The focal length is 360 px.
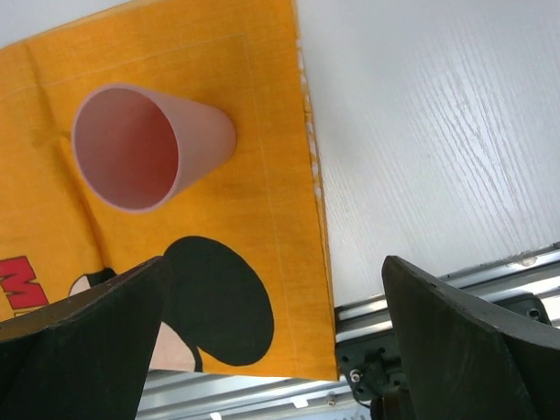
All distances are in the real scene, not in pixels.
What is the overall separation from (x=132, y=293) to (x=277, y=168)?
0.804 ft

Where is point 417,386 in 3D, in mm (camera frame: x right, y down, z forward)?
(44, 56, 112)

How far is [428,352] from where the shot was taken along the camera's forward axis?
0.341 ft

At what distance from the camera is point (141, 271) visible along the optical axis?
4.72 inches

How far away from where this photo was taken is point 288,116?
32.8 centimetres

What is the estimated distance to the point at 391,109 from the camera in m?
0.304

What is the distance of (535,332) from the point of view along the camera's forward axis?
7.3 cm

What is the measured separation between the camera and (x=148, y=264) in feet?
0.423

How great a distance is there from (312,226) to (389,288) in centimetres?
21.1

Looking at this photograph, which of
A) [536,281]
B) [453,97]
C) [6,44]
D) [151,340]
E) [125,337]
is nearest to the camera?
[125,337]

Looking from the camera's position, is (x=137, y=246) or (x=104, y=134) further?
(x=137, y=246)

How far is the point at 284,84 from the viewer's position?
321mm

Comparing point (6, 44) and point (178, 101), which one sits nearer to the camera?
point (178, 101)

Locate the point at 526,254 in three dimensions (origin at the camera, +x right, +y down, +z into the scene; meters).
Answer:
(0.218, 0.039, 0.311)

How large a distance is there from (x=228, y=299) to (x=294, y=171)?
0.165 metres

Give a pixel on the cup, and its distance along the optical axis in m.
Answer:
(142,149), 0.306 m

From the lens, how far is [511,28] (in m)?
0.266

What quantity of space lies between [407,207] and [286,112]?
14.0 cm
